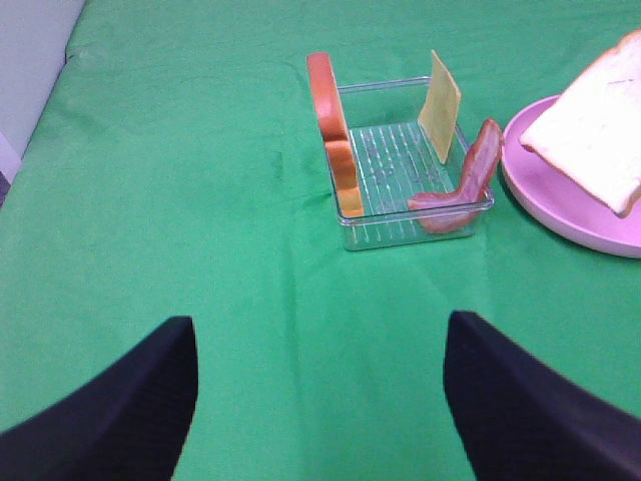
<question>After going 0.2 m forward, am I still short of the green cloth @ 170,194? (yes/no)</question>
<answer>Yes.</answer>
<question>Left or right: where is the green cloth relative to the jaws? Tell me briefly.</question>
<answer>The green cloth? left.</answer>
<question>How distant is the plate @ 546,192 from the gripper fingertips? Tell me briefly.</question>
<answer>Looks like 0.42 m.</answer>
<question>Does the bread slice @ 588,134 lie closer than 0.18 m to the tips of the claw? (yes/no)</question>
<answer>No.</answer>
